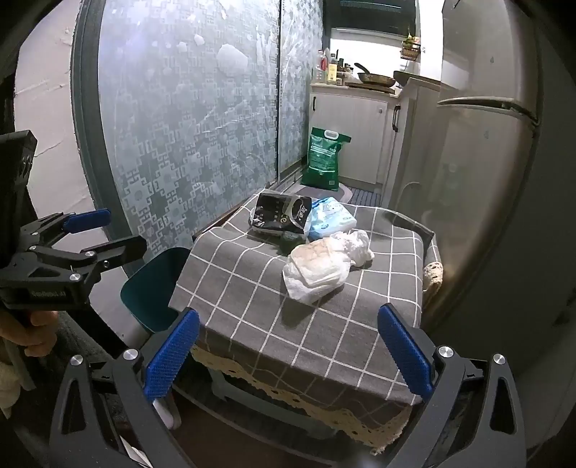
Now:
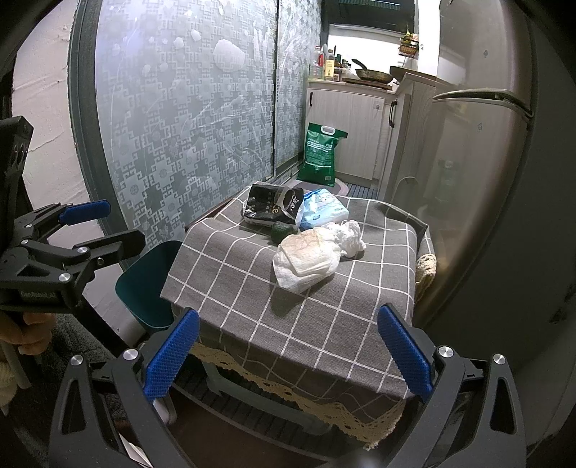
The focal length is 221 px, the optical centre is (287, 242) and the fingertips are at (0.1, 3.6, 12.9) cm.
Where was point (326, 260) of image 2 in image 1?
[336, 271]
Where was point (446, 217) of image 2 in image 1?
[451, 220]
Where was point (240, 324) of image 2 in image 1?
[250, 334]
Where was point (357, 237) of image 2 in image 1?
[366, 246]
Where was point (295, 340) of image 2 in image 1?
[305, 350]
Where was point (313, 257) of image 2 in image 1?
[323, 268]
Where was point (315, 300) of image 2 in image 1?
[326, 311]
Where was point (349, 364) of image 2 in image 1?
[358, 373]
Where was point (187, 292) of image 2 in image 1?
[196, 302]
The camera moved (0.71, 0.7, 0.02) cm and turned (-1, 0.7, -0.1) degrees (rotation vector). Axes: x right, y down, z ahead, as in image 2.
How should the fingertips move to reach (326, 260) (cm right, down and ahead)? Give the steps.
Same point in image 1: (336, 271)
Lens distortion: small
With the camera's turn undone = (336, 271) rotated by (1, -0.7, 0.1) degrees = (333, 267)
Shift in x = 333 - 326 = 7 px, too small to triangulate
Depth ~ 20.8 cm
Right of the camera = (x - centre x) * depth / focal length = (326 - 287) * 20.8 / 221 = 3.7 cm
Down from the camera = (y - centre y) * depth / focal length = (260 - 242) * 20.8 / 221 = 1.7 cm
Offset = (right, down, depth) - fingertips = (3.7, 1.7, 20.8) - (0.1, 3.6, 12.9) = (3.6, -1.9, 7.9) cm
Between the fingers? no
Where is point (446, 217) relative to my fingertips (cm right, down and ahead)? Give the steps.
Same point in image 1: (451, 220)
Lens distortion: too large to triangulate
Depth ~ 24.0 cm
Right of the camera ~ 21.4 cm
Down from the camera ~ -3.4 cm
Offset = (right, down, depth) - fingertips = (21.4, -3.4, 24.0) - (0.1, 3.6, 12.9) = (21.3, -7.0, 11.1) cm
Between the fingers? no
